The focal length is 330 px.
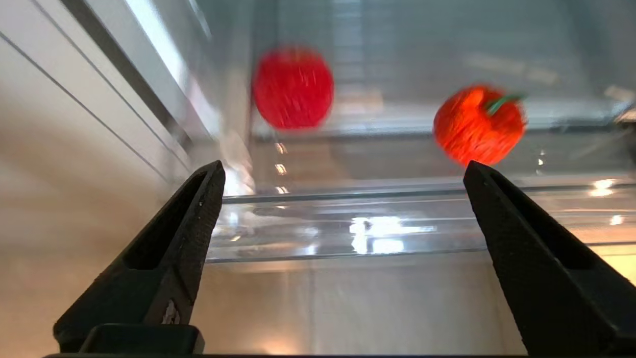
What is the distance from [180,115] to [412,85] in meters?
0.27

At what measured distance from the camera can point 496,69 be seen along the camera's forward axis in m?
0.41

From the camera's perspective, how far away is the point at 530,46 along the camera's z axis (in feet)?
1.31

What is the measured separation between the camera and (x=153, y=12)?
0.25m

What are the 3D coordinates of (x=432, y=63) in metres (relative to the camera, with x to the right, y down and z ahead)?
(0.134, -0.137, 0.392)

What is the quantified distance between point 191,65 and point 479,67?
0.33m

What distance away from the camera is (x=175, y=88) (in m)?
0.32

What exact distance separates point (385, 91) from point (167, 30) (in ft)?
0.78

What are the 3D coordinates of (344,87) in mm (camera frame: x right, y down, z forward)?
(30, -108, 391)

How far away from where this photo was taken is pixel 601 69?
1.290 feet

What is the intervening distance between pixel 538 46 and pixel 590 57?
61mm

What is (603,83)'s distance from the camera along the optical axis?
15.70 inches

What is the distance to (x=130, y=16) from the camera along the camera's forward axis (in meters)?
0.25

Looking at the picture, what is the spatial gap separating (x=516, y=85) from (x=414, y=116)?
134 millimetres

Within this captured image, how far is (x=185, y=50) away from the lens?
0.985 feet

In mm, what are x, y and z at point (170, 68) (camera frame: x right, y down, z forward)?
(-134, -100, 300)

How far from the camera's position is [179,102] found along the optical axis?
1.114 ft
